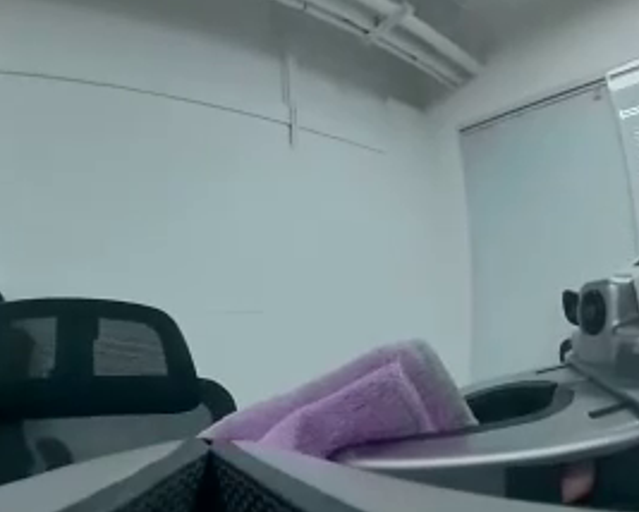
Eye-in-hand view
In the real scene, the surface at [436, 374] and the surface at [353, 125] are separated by 95.7 inches, point to point.
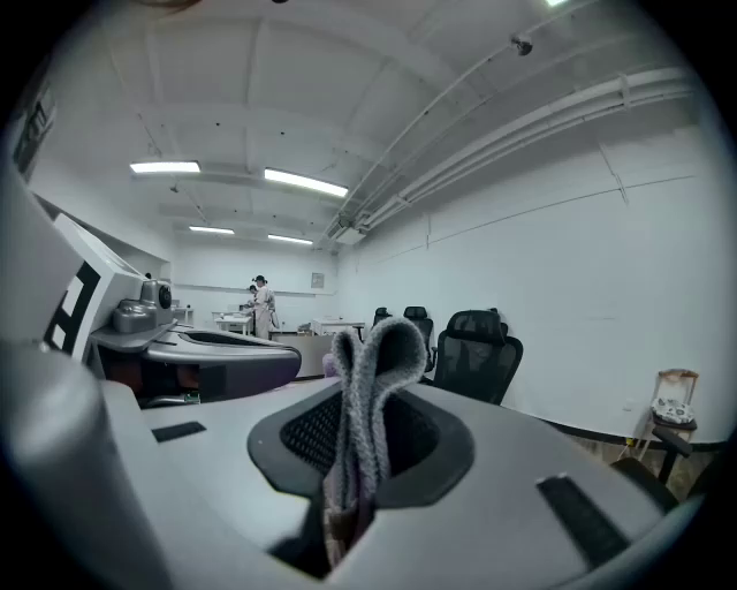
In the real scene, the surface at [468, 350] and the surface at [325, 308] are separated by 205.5 inches, point to point.
